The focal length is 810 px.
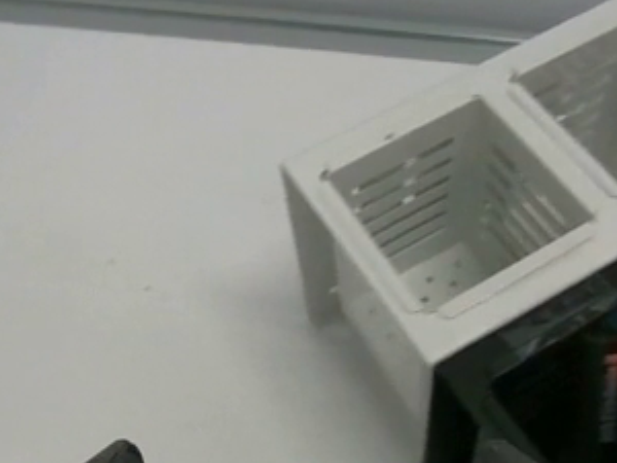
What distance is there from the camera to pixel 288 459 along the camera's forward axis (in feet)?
1.275

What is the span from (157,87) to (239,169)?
0.308ft

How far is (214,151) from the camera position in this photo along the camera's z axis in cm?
51.2

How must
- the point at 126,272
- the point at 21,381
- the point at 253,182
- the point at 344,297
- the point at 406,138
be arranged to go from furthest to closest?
the point at 253,182
the point at 126,272
the point at 21,381
the point at 344,297
the point at 406,138

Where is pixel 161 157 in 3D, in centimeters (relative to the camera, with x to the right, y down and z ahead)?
(-9.1, -4.5, 51.3)

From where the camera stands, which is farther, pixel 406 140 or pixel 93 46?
pixel 93 46

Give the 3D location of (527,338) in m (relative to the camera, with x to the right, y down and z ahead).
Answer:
(0.075, 0.037, 0.273)

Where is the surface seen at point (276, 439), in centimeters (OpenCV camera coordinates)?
(-1.6, 10.4, 39.5)

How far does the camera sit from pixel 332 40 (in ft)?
1.911

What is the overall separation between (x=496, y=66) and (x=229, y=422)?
0.692ft

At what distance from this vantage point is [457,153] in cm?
36.1

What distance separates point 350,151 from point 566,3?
30.9cm

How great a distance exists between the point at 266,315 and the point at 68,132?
0.195 metres

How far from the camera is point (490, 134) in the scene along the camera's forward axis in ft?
1.131

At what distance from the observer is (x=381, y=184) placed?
34.7cm

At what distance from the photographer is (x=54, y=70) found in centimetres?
56.8

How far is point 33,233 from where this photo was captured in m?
0.487

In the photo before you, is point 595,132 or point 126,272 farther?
point 126,272

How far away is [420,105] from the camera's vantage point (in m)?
0.340

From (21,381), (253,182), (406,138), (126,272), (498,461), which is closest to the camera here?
(498,461)

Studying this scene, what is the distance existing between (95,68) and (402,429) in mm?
329

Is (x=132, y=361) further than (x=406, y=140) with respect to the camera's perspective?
Yes

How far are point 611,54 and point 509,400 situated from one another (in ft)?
0.586
